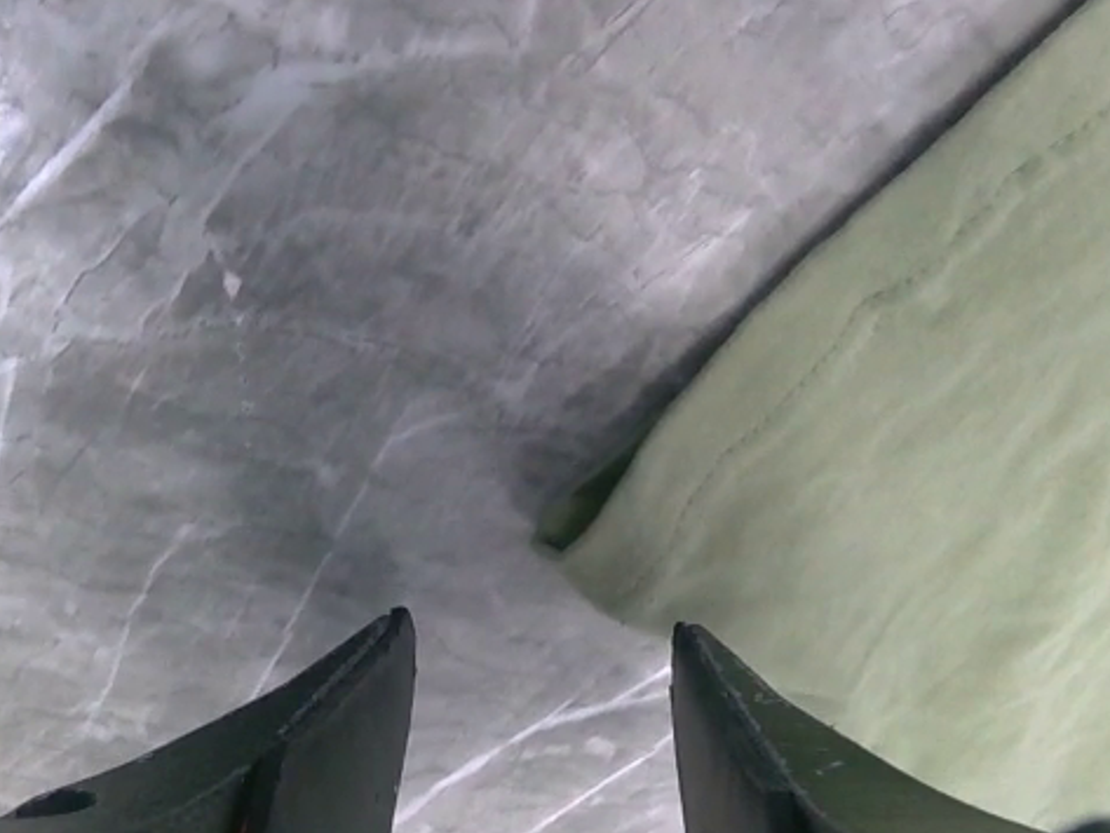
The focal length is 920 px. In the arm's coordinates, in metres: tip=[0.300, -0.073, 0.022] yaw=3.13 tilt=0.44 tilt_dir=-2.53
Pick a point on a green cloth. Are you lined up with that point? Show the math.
Green cloth: pixel (989, 489)
Going straight down, the gripper lands at: (515, 588)
Offset right in the image ~ 0.095 m
Offset up in the image ~ 0.003 m
Image right, in the arm's axes = (cos(yaw), sin(yaw)) = (cos(3.13), sin(3.13)) = (-1.000, 0.012)
Image up, in the arm's axes = (-sin(yaw), cos(yaw)) = (-0.012, -1.000)
Move = offset right * image right + offset up * image up = 0.095 * (-1.000, 0.012) + 0.003 * (-0.012, -1.000) = (-0.095, -0.002) m
Target = tip + move = (0.300, -0.073) + (-0.095, -0.002) = (0.205, -0.075) m
Distance to move = sqrt((-0.095)**2 + (-0.002)**2) = 0.095 m
Lined up (within 0.02 m)? 0.095 >= 0.02, so no
